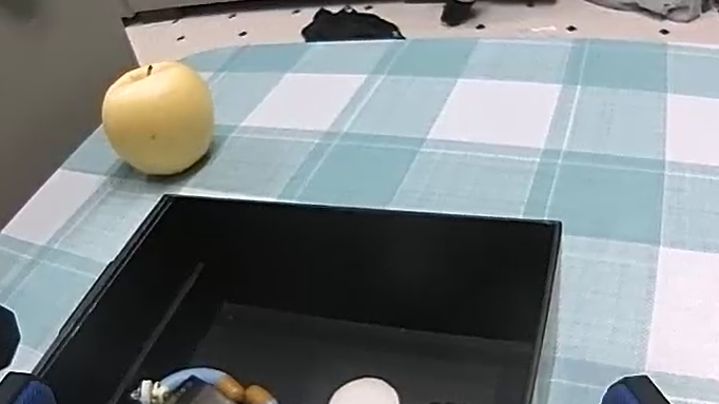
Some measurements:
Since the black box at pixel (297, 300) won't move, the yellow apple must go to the right in the image to meet it.
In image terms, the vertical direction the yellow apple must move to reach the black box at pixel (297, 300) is down.
